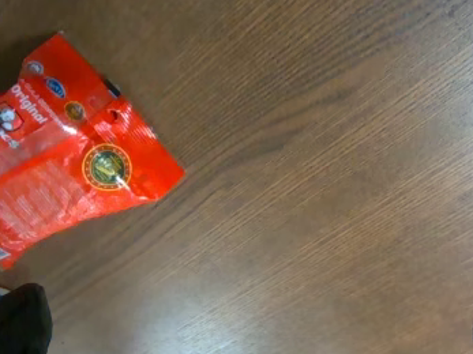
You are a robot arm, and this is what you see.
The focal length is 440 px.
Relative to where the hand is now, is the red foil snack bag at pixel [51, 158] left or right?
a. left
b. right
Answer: a
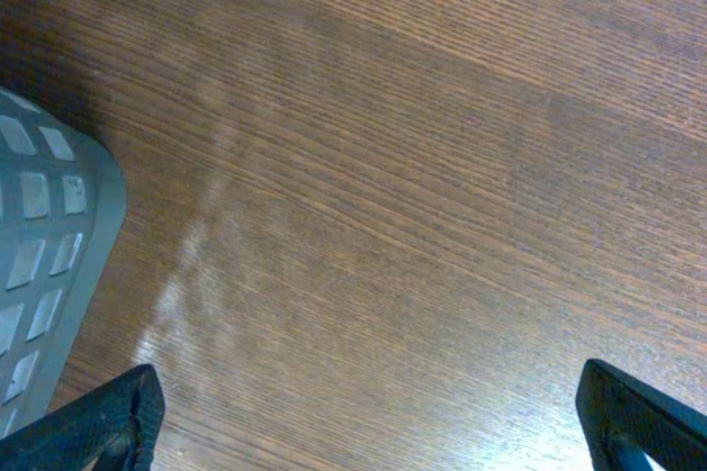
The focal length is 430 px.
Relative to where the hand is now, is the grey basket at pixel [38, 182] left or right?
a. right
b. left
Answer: b
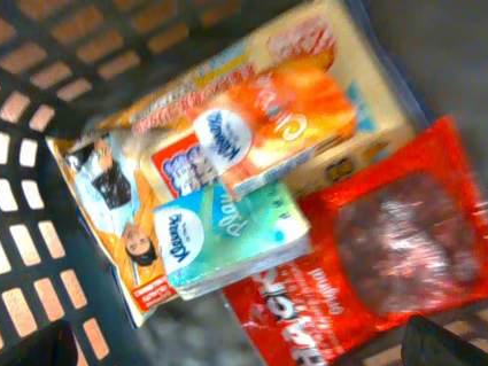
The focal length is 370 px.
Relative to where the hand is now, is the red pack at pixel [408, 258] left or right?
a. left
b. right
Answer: b
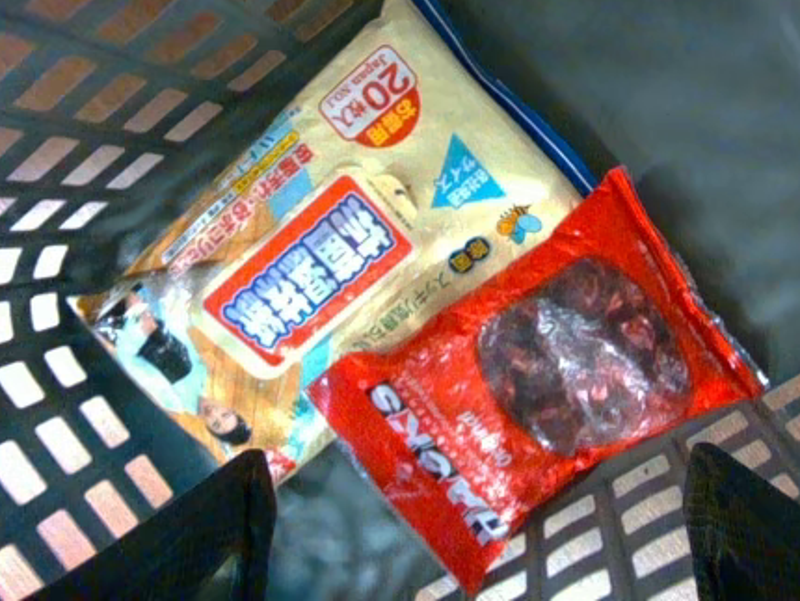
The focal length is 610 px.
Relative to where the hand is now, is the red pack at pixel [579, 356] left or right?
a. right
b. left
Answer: a
